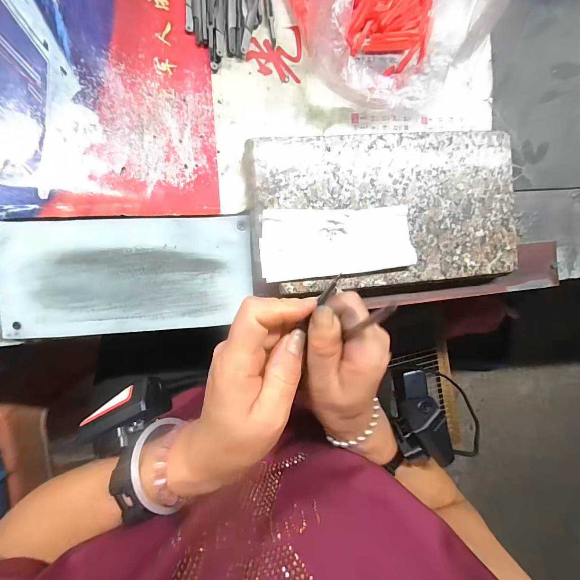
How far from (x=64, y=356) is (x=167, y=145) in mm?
509

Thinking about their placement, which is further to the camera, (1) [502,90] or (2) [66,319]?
(1) [502,90]

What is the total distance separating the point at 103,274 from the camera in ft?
0.793

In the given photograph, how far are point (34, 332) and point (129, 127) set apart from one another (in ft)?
0.602

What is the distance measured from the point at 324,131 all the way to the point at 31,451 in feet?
1.953

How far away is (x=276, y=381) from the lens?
7.14 inches

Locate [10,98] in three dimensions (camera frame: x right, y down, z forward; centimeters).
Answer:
(-22.1, -15.1, 23.4)

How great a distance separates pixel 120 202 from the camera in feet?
0.808

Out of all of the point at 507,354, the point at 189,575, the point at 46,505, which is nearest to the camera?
the point at 189,575

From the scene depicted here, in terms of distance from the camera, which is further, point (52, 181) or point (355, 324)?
point (52, 181)

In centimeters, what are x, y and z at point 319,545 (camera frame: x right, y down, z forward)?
(1.9, 17.0, 19.7)

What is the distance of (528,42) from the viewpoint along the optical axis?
0.310 m

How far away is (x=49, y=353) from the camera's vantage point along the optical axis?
53.9 cm

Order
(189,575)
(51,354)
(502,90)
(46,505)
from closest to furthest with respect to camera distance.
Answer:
(189,575) < (46,505) < (502,90) < (51,354)

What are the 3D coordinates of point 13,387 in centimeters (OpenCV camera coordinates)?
(-45.9, 16.2, 49.1)

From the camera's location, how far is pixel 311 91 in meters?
0.272

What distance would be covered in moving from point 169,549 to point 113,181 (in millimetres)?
264

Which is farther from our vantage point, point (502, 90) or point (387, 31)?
point (502, 90)

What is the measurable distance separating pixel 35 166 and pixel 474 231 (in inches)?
14.91

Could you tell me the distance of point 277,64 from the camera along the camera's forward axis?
267 millimetres

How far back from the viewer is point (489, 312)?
2.966 feet

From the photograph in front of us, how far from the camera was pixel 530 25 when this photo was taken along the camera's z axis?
1.005ft

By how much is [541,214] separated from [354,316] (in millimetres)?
279
